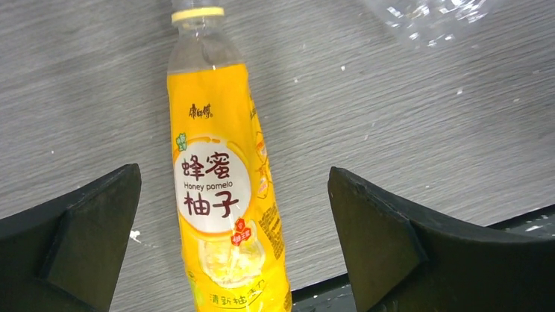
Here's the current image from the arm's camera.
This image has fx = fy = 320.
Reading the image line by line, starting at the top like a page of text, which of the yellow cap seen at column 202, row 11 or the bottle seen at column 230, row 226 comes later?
the bottle
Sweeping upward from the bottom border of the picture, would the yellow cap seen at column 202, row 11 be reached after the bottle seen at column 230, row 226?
yes
